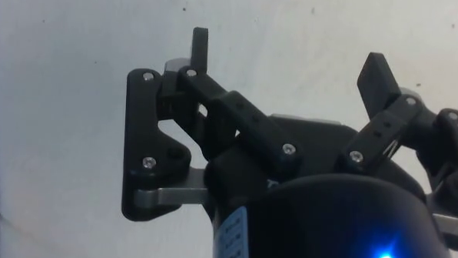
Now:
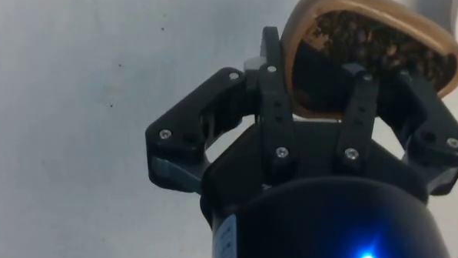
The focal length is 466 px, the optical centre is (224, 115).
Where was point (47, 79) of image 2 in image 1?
out of view
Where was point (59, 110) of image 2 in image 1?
[129, 9]
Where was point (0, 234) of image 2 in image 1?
[27, 142]
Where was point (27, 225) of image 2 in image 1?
[60, 134]
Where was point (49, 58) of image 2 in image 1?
out of view
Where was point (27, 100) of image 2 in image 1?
out of view
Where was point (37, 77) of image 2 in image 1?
out of view
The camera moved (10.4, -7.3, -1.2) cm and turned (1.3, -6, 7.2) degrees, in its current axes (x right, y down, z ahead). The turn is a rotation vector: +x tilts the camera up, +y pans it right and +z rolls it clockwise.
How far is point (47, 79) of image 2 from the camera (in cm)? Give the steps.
Match in image 1: out of view, so can't triangulate
Estimated depth ≈ 42.8 cm
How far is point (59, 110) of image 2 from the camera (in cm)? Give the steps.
Match in image 1: (129, 9)
Lens distortion: small
With the camera's turn undone = (129, 9) rotated by (-1.3, 6, -7.2) degrees = (168, 31)
Shift in x = 168 - 59 = 109 px
Pixels from centre = 168 - 224 = -56 px
Depth = (focal length × move right - pixels from centre × move ahead) / shift = (466 × 10.4 - (-56) × (-1.2)) / 109 = (4846.4 - 67.2) / 109 = 4779.2 / 109 = 43.8 cm
